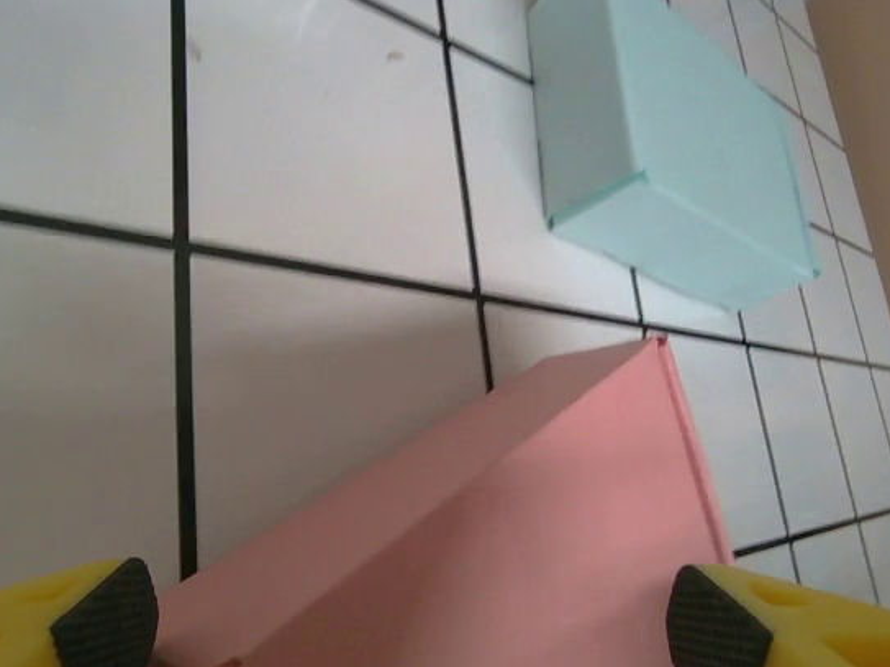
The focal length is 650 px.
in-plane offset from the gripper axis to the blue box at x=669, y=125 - 10 cm to the right and 4 cm up.
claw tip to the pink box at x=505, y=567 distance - 5 cm.
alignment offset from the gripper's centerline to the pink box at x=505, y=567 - 2 cm to the right and 3 cm down.
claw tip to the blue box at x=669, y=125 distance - 22 cm.
